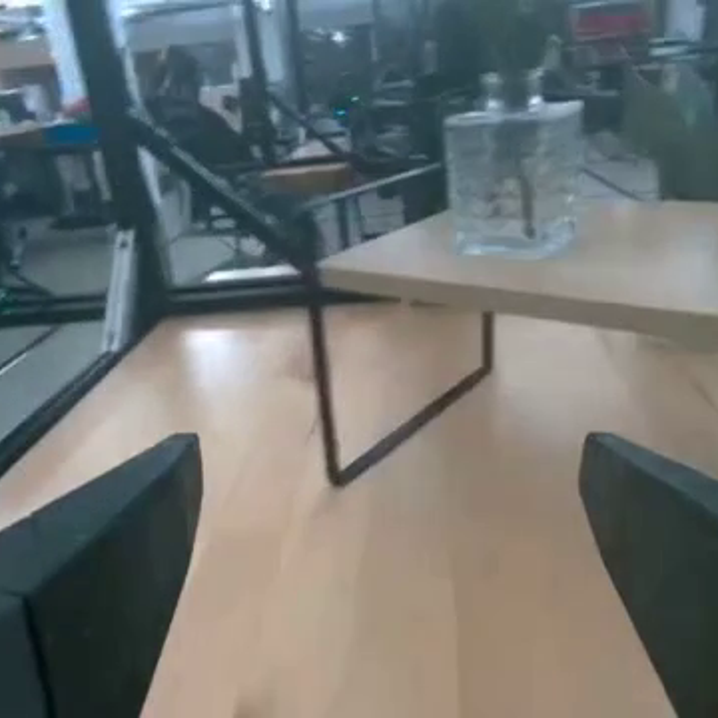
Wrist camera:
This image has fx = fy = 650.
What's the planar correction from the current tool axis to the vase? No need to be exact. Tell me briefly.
7cm right and 4cm up, then it's aligned.
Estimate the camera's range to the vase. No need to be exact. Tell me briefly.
Looks like 31cm.
